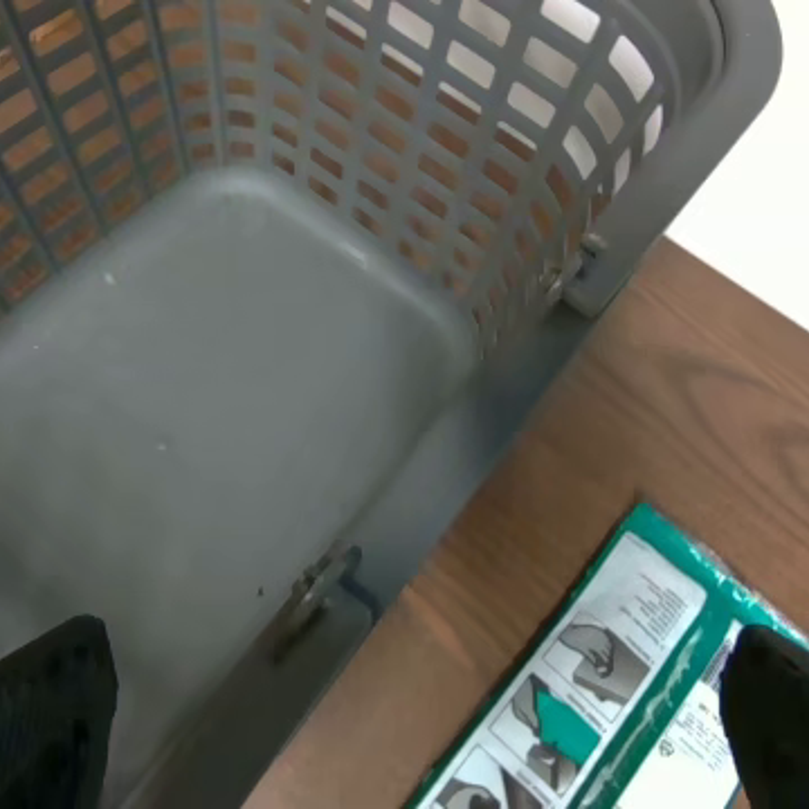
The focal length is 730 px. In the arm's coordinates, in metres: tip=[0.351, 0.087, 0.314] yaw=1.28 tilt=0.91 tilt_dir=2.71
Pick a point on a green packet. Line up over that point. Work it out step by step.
Green packet: at (594, 733)
Spot straight below the gripper: (307, 729)
Gap right in the image ≈ 0.153 m
Gap up in the image ≈ 0.000 m
Image right, in the arm's axes = (cos(yaw), sin(yaw)) = (cos(1.28), sin(1.28)) = (0.287, 0.958)
Image up, in the arm's axes = (-sin(yaw), cos(yaw)) = (-0.958, 0.287)
Move = gap right · image right + gap up · image up = 0.153 · (0.287, 0.958) + 0.000 · (-0.958, 0.287) = (0.044, 0.147) m
New position = tip + move = (0.351, 0.087) + (0.044, 0.147) = (0.395, 0.234) m
Length of the move = √(0.044² + 0.147²) = 0.153 m
Lined up already (within 0.02 m)? 0.153 ≥ 0.02, so no
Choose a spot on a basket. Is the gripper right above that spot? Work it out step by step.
Basket: at (144, 250)
Spot straight below the gripper: (307, 729)
Gap right in the image ≈ -0.119 m
Gap up in the image ≈ 0.260 m
Image right, in the arm's axes = (cos(yaw), sin(yaw)) = (cos(1.28), sin(1.28)) = (0.287, 0.958)
Image up, in the arm's axes = (-sin(yaw), cos(yaw)) = (-0.958, 0.287)
Move = gap right · image right + gap up · image up = -0.119 · (0.287, 0.958) + 0.260 · (-0.958, 0.287) = (-0.283, -0.039) m
New position = tip + move = (0.351, 0.087) + (-0.283, -0.039) = (0.068, 0.048) m
Length of the move = √((-0.283)² + (-0.039)²) = 0.286 m
Lined up (within 0.02 m)? 0.286 ≥ 0.02, so no
